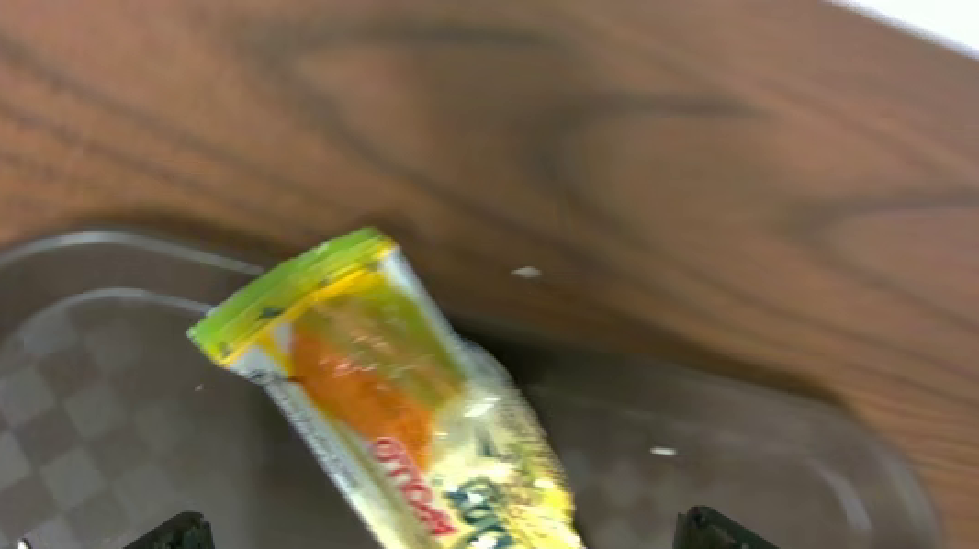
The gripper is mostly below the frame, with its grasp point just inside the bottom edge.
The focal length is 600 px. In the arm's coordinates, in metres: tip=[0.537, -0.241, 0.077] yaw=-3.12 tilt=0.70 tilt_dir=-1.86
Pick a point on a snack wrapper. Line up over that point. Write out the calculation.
Snack wrapper: pixel (405, 406)
Where the gripper would land: (372, 507)
Gap right in the picture: about 0.008 m
Gap up in the picture: about 0.027 m
Picture right, in the arm's axes = (cos(yaw), sin(yaw)) = (cos(-3.12), sin(-3.12)) = (-1.000, -0.022)
Picture up, in the arm's axes = (-sin(yaw), cos(yaw)) = (0.022, -1.000)
Move = gap right * picture right + gap up * picture up = 0.008 * (-1.000, -0.022) + 0.027 * (0.022, -1.000) = (-0.007, -0.027) m
Goal = tip + move = (0.537, -0.241) + (-0.007, -0.027) = (0.530, -0.268) m
Distance to move = sqrt((-0.007)^2 + (-0.027)^2) = 0.028 m
Lined up to begin with (within 0.02 m)? 0.028 >= 0.02, so no
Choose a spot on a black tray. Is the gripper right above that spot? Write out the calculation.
Black tray: pixel (54, 428)
Where the gripper would land: (372, 507)
Gap right in the picture: about -0.082 m
Gap up in the picture: about 0.020 m
Picture right, in the arm's axes = (cos(yaw), sin(yaw)) = (cos(-3.12), sin(-3.12)) = (-1.000, -0.022)
Picture up, in the arm's axes = (-sin(yaw), cos(yaw)) = (0.022, -1.000)
Move = gap right * picture right + gap up * picture up = -0.082 * (-1.000, -0.022) + 0.020 * (0.022, -1.000) = (0.082, -0.018) m
Goal = tip + move = (0.537, -0.241) + (0.082, -0.018) = (0.619, -0.259) m
Distance to move = sqrt(0.082^2 + (-0.018)^2) = 0.084 m
Lined up (within 0.02 m)? 0.084 >= 0.02, so no
